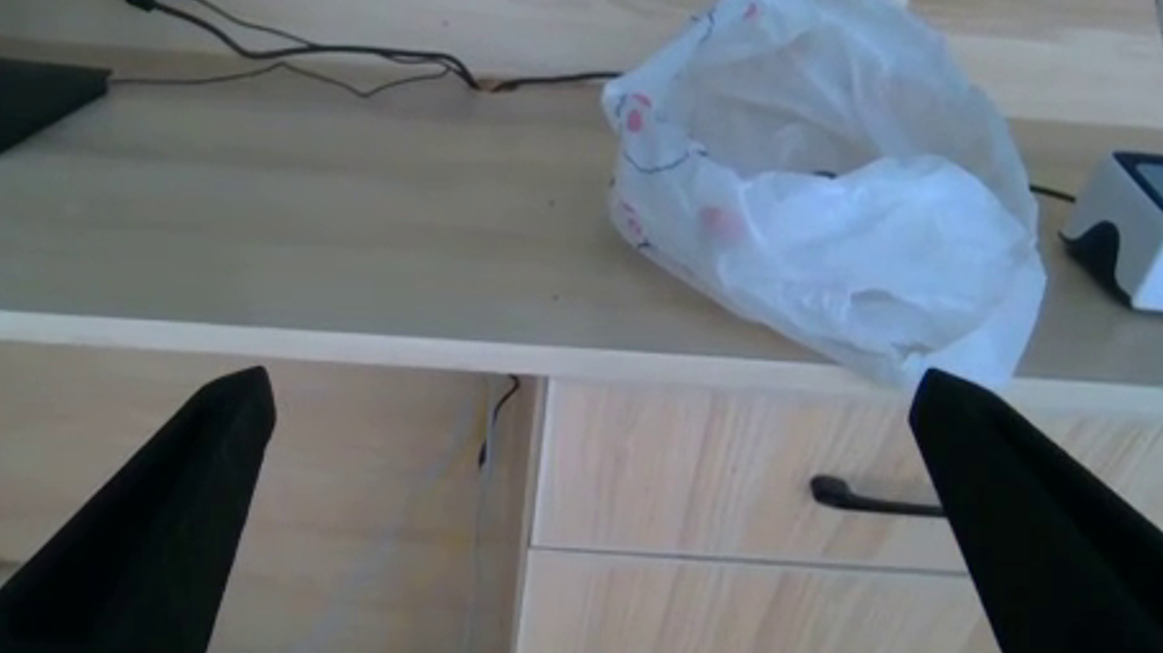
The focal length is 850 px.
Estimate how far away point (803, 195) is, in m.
0.390
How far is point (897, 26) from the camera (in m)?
0.574
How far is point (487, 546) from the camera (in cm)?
121.6
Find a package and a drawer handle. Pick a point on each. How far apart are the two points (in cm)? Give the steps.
Package: at (821, 185), depth ≈ 38.8 cm
Drawer handle: at (831, 490), depth ≈ 49.4 cm
Difference across the image ≈ 15.1 cm
Depth difference = 49.4 - 38.8 = 10.6 cm
Straight-line distance = √(difference across the image² + depth difference²) = √(15.1² + 10.6²) = 18.4 cm
